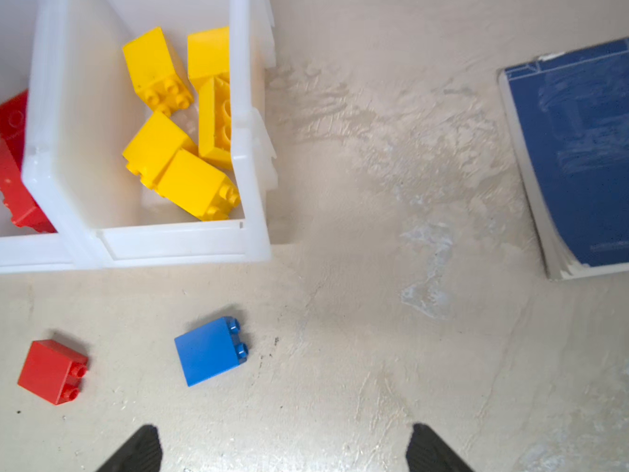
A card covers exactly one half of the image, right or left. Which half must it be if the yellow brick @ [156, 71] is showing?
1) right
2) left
1
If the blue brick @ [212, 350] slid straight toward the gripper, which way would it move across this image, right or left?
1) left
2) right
2
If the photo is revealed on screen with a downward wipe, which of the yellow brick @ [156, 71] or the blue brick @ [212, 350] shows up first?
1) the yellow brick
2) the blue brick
1
